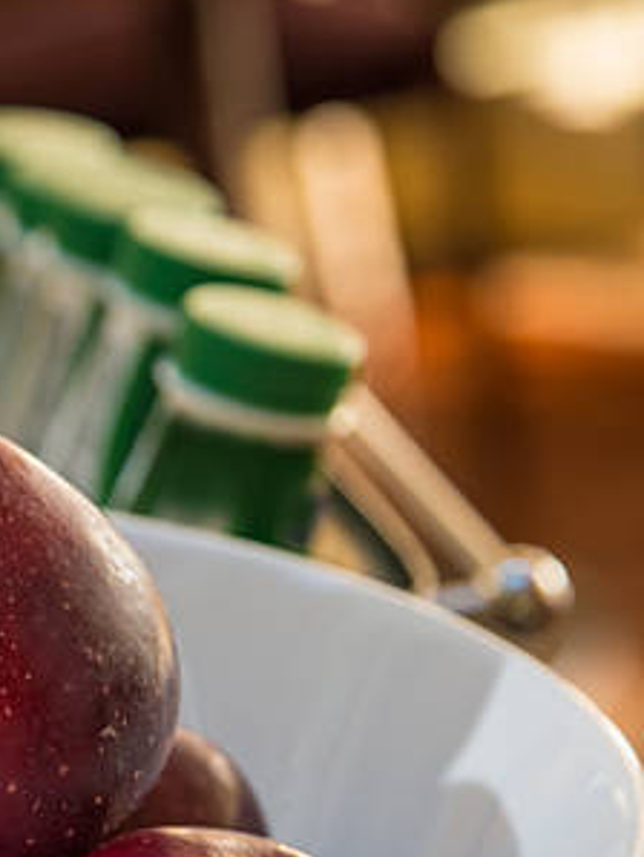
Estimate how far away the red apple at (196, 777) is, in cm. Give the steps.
Endpoints: (125, 827), (266, 827)
Real size ≈ 2.3 cm
Size in the image = 266 − 125 = 141 px
Focal length ≈ 4100 px
Depth = focal length × real size ÷ size in the image = 4100 × 2.3 ÷ 141 = 66.9 cm
